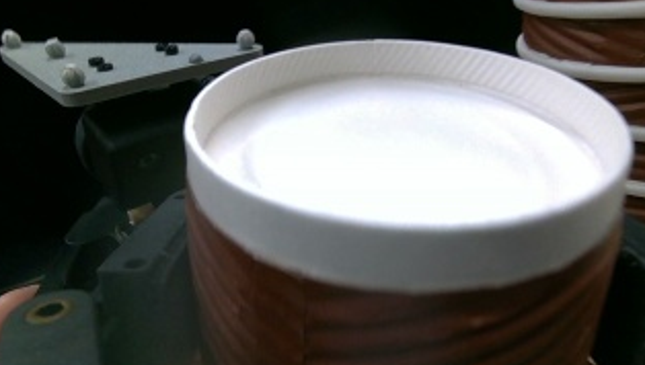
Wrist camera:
Find the distance between point (56, 78) and the camera.
A. 7.6 cm B. 14.3 cm
=> B.
how far away is point (409, 286) from the camera in this shot
A. 1.7 cm B. 5.3 cm C. 2.5 cm D. 3.6 cm
=> B.
How far does the camera sit from point (130, 140)?
A. 6.8 cm B. 20.5 cm C. 14.2 cm D. 9.9 cm
=> C.
By how much does the camera's distance to point (335, 54) exceed its distance to point (56, 325)?
A. 10.1 cm B. 1.9 cm C. 5.8 cm D. 3.3 cm
=> D.
What is the depth value of point (557, 103)?
A. 2.2 cm B. 3.4 cm C. 5.2 cm D. 8.0 cm
=> D.
